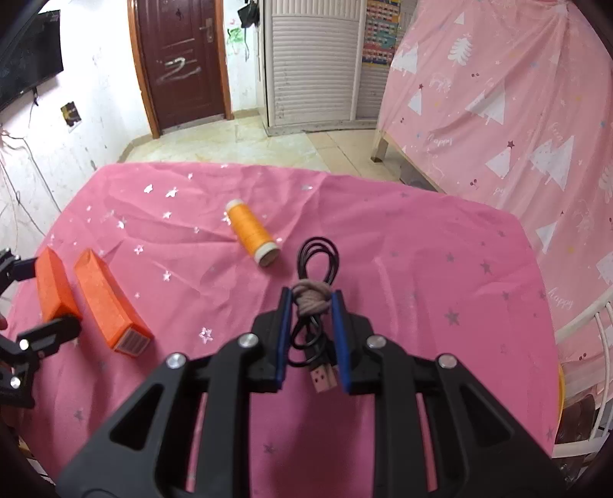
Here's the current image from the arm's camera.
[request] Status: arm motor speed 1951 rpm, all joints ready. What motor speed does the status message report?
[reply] 1951 rpm
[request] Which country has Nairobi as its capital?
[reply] Nairobi is the capital of Kenya.
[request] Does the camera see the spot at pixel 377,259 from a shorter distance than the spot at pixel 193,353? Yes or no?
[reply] no
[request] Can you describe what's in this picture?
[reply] A black gripper is closing around a bundled black cable on a table in a room, with a spool of thread and two small orange boxes nearby and another gripper at the left edge.
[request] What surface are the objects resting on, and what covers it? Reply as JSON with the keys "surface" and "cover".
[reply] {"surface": "table", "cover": "pink cloth with a star pattern"}
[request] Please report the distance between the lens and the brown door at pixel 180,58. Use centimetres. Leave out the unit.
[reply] 144.2
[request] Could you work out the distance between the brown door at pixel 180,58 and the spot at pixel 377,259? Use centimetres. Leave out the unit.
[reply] 250.0
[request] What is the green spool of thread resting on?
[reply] The spool is orange, not green; it's on the table.
